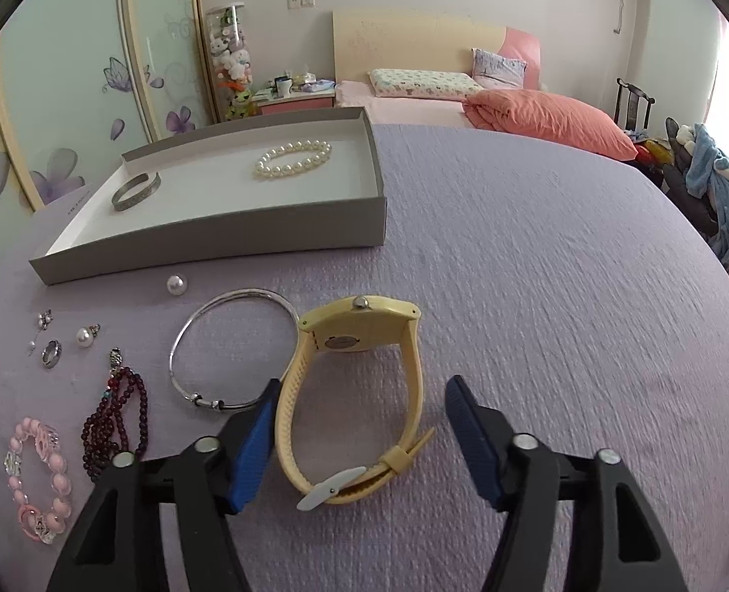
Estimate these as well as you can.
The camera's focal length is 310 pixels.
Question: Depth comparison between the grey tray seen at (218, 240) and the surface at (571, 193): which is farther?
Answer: The surface at (571, 193)

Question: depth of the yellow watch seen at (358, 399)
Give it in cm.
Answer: 12.4 cm

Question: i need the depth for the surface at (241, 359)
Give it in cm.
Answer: 13.6 cm

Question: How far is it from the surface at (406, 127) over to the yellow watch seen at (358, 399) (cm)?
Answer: 32.8 cm

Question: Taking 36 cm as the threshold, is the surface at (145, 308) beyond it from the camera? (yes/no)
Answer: No

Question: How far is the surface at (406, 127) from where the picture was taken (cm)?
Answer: 33.1 cm

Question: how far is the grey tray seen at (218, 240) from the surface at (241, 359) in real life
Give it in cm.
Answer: 7.6 cm

